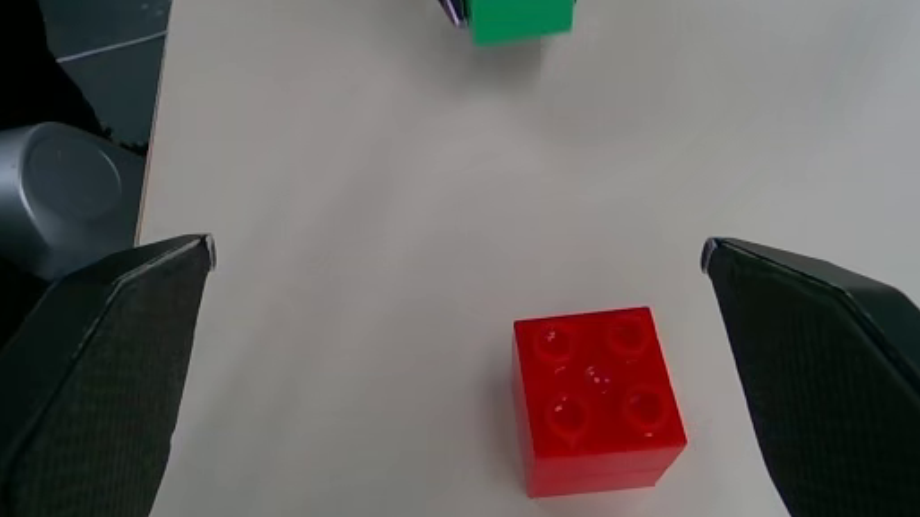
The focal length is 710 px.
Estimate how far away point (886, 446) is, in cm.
6.4
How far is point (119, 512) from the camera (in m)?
0.070
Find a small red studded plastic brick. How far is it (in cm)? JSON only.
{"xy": [598, 417], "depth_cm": 13.8}
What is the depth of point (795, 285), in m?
0.079
